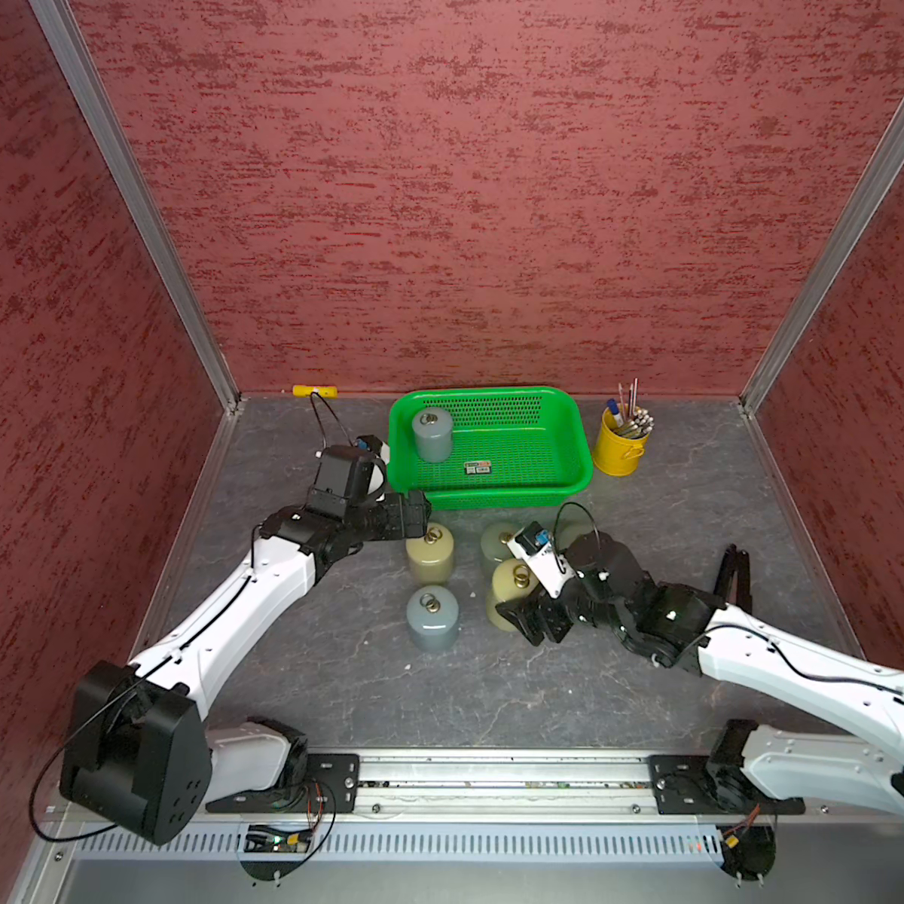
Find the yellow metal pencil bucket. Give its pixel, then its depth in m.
(618, 454), 1.048 m
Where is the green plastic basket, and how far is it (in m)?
(514, 447), 1.144 m
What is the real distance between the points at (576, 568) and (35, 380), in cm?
72.2
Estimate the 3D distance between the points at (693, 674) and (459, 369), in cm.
80.7
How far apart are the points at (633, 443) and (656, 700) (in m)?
0.437
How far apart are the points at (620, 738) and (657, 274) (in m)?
0.798
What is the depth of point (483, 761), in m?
0.788
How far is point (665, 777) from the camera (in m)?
0.752
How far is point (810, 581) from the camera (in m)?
0.973
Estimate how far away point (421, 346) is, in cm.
116.9
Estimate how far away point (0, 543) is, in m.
0.656
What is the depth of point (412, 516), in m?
0.759
